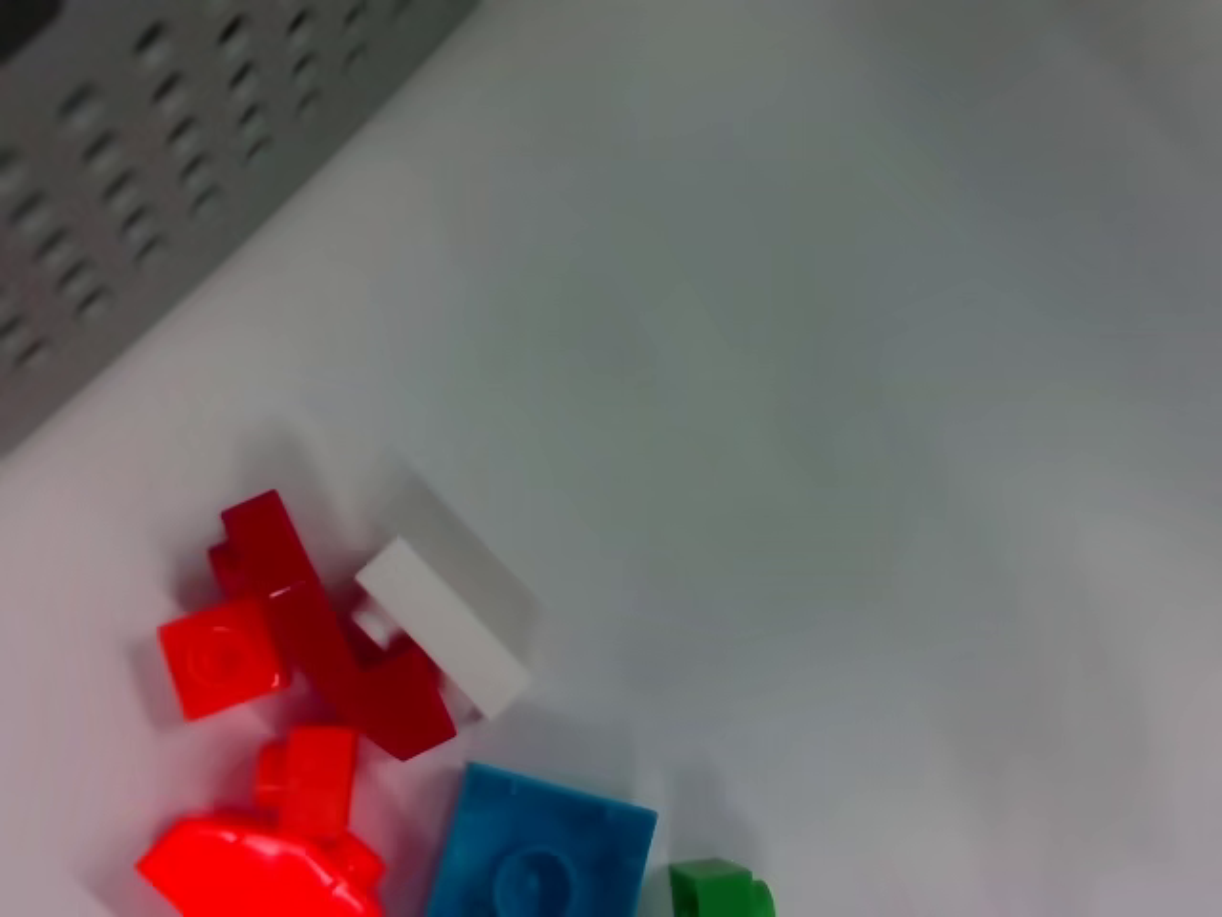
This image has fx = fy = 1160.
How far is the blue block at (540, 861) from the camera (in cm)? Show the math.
Actual span: about 3.1 cm
Endpoints: (449, 838), (638, 886)
Span in the image = sqrt((638 - 449)^2 + (886 - 838)^2) = 195 px
Distance from the camera = focal length * actual span / span in the image = 1160 * 3.1 / 195 = 18.4 cm
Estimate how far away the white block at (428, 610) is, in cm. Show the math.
Actual span: about 3.1 cm
Endpoints: (376, 556), (513, 700)
Span in the image = sqrt((513 - 376)^2 + (700 - 556)^2) = 199 px
Distance from the camera = focal length * actual span / span in the image = 1160 * 3.1 / 199 = 18.1 cm
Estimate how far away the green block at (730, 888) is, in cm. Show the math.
Actual span: about 1.6 cm
Endpoints: (671, 888), (766, 888)
Span in the image = 766 - 671 = 95 px
Distance from the camera = focal length * actual span / span in the image = 1160 * 1.6 / 95 = 19.5 cm
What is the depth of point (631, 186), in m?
0.216
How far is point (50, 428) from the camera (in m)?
0.188
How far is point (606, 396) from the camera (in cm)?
20.8
